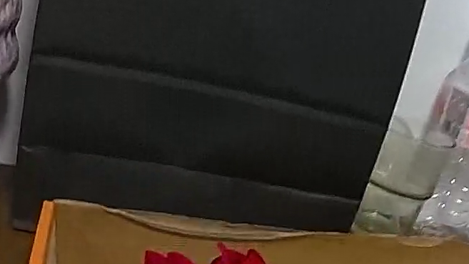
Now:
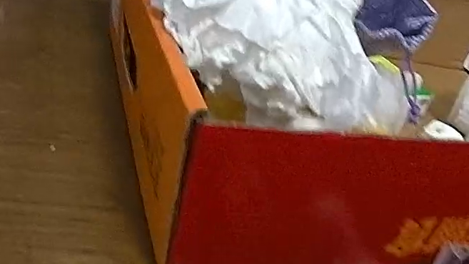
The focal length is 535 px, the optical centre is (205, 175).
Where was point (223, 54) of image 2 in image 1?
out of view
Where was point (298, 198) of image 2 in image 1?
out of view
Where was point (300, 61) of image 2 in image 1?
out of view
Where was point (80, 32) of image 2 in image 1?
out of view
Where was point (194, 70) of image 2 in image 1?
out of view
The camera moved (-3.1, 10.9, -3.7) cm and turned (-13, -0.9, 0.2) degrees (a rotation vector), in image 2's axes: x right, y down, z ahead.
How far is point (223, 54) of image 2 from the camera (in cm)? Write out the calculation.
In image 1: out of view, so can't triangulate
Estimated depth ≈ 17.1 cm
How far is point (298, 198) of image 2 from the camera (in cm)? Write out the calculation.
In image 1: out of view, so can't triangulate
Estimated depth ≈ 16.8 cm
